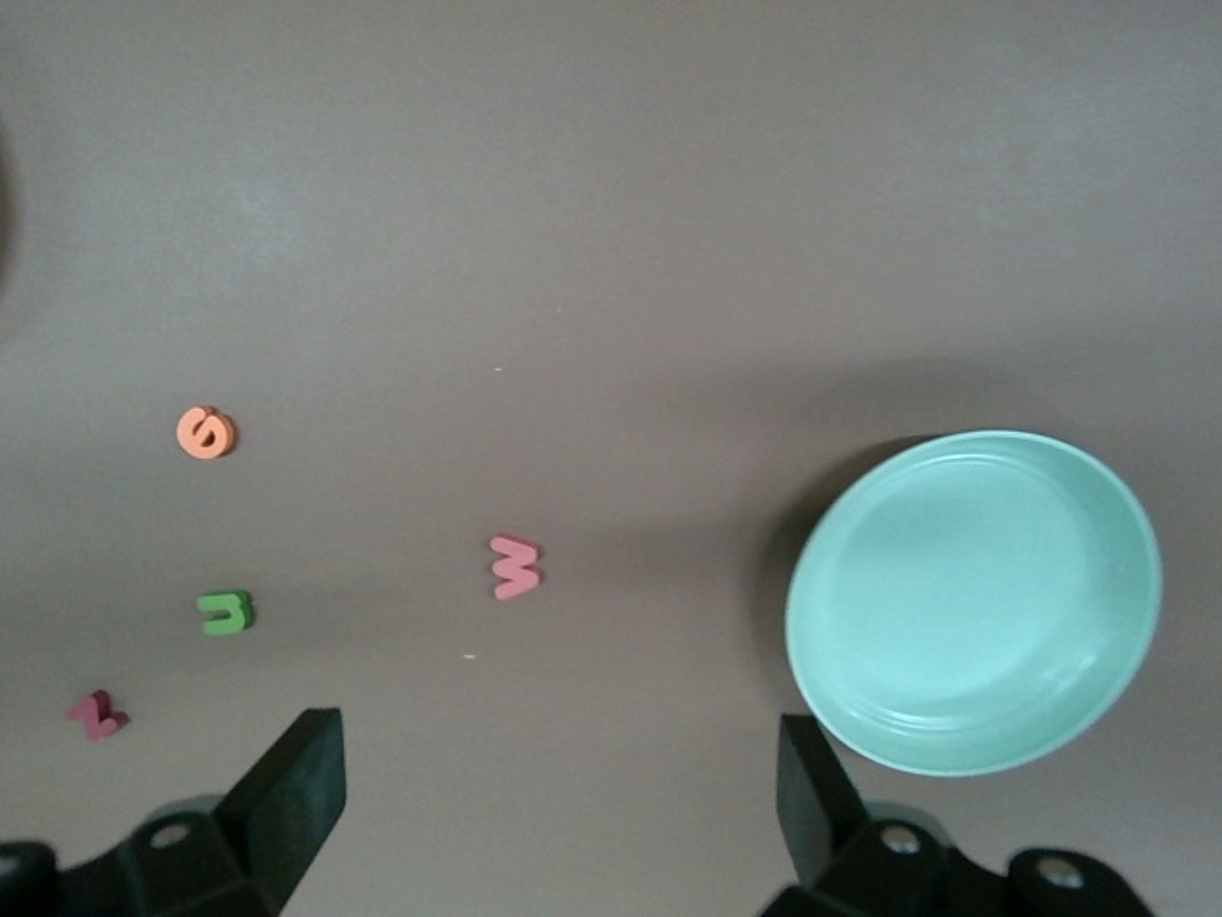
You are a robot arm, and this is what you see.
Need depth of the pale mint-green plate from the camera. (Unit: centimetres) 40.6
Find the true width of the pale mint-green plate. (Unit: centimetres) 19.7
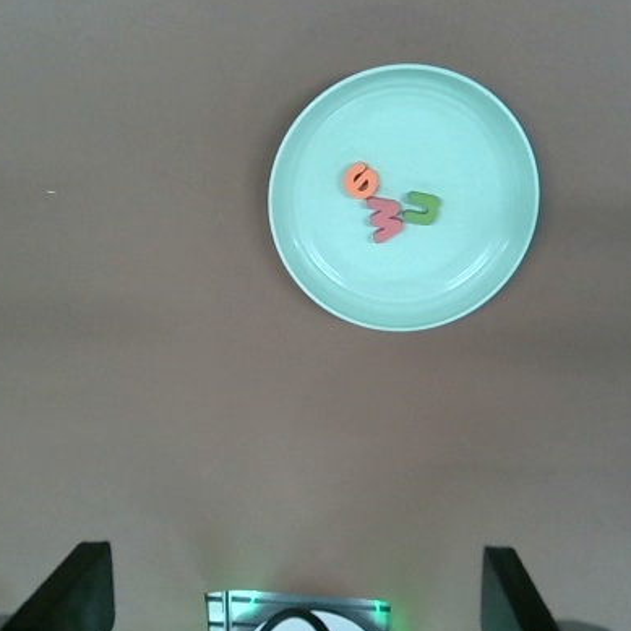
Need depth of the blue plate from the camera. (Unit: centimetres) 45.4
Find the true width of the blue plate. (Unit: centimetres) 19.5
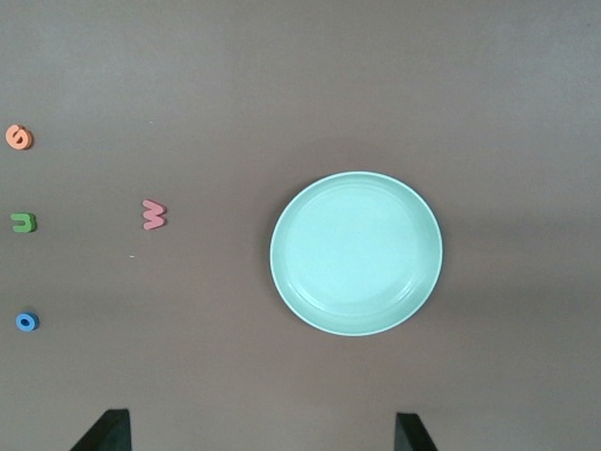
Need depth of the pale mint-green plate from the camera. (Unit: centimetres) 53.5
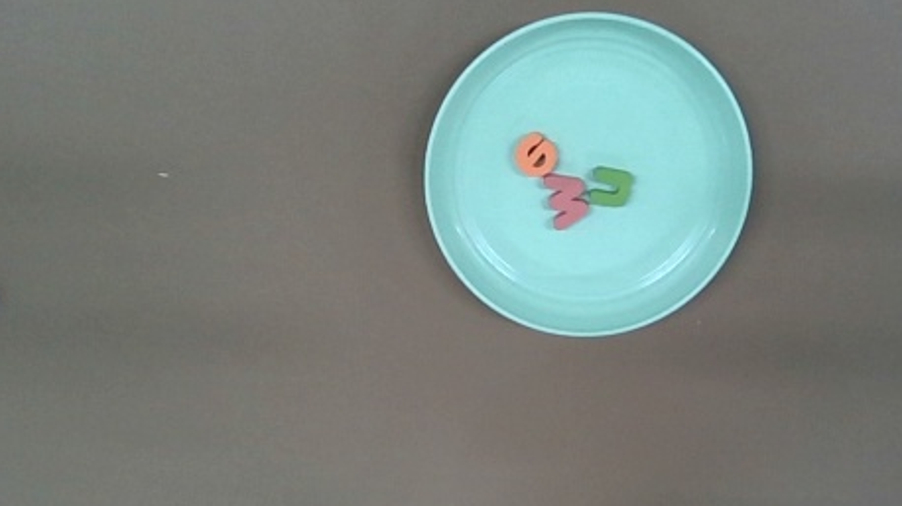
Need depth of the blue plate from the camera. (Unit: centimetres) 45.6
